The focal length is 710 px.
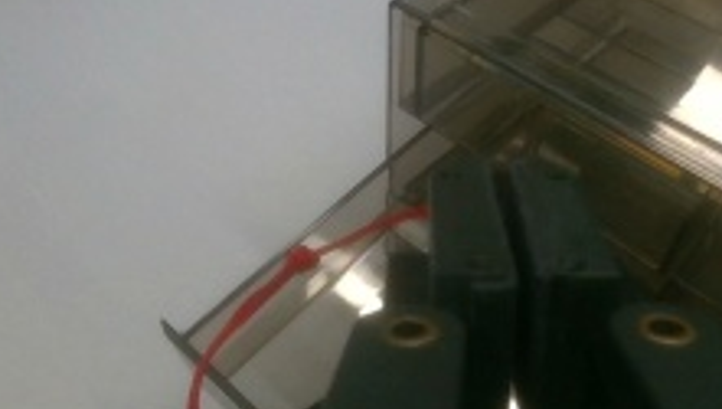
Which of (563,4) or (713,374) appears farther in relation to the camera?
(563,4)

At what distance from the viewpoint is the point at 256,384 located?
22.1 cm

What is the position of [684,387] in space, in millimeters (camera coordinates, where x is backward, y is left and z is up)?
(-59, -28, -16)

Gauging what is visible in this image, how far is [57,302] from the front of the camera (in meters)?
0.242

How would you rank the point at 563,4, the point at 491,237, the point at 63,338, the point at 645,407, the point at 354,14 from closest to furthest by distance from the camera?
the point at 645,407
the point at 491,237
the point at 563,4
the point at 63,338
the point at 354,14

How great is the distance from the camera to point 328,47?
325 mm

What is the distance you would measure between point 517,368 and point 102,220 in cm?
21.4

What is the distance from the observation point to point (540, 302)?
0.243 feet

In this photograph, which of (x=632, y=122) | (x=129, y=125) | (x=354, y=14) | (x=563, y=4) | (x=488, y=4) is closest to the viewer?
(x=632, y=122)

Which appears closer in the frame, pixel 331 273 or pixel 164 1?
pixel 331 273

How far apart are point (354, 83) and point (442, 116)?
0.137 m

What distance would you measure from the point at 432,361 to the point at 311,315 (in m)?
0.172

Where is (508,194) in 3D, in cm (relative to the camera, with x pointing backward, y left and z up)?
(-9.5, -2.0, 0.1)

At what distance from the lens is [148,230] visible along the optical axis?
260 millimetres

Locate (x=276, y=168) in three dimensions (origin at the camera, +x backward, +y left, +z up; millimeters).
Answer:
(-278, 32, 14)

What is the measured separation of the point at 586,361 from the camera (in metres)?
0.075

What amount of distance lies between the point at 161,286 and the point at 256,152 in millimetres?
66

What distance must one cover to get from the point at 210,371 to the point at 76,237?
0.079 metres

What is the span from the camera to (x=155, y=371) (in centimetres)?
22.5

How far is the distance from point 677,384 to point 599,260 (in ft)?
0.059

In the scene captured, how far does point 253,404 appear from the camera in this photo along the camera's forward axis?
0.212 metres

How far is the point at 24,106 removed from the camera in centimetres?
30.3

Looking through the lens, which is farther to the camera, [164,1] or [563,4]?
[164,1]
